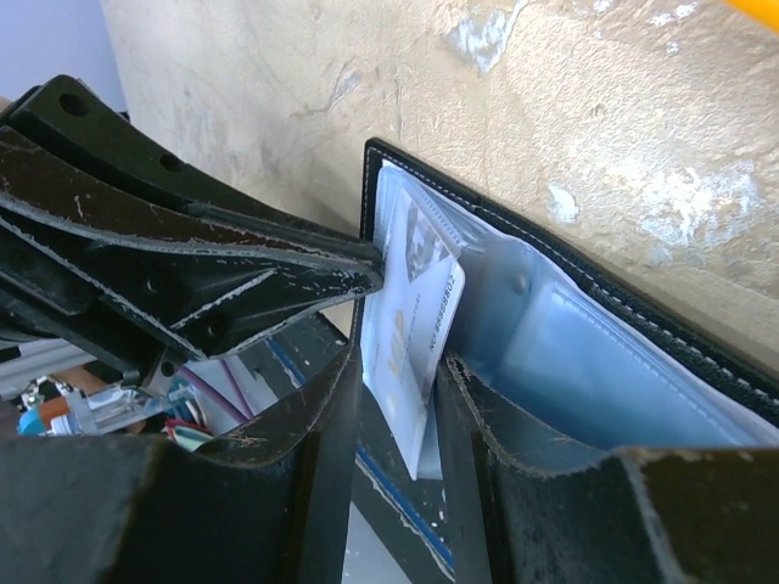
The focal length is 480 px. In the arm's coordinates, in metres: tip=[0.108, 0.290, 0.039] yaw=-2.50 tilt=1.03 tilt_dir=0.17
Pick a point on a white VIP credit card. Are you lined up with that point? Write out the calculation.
White VIP credit card: pixel (409, 316)
Where the gripper would land, going straight down: (410, 350)
Offset right in the picture ≈ -0.003 m
Offset up in the picture ≈ 0.010 m
Picture right, in the arm's axes = (cos(yaw), sin(yaw)) = (cos(-2.50), sin(-2.50)) = (-0.801, -0.598)
Picture up, in the arm's axes = (-sin(yaw), cos(yaw)) = (0.598, -0.801)
Move = offset right * picture right + offset up * picture up = -0.003 * (-0.801, -0.598) + 0.010 * (0.598, -0.801) = (0.008, -0.006) m
Target = tip + move = (0.108, 0.290) + (0.008, -0.006) = (0.116, 0.284) m
Distance to move = sqrt(0.008^2 + (-0.006)^2) = 0.010 m
Lined up (within 0.02 m)? 0.010 < 0.02, so yes
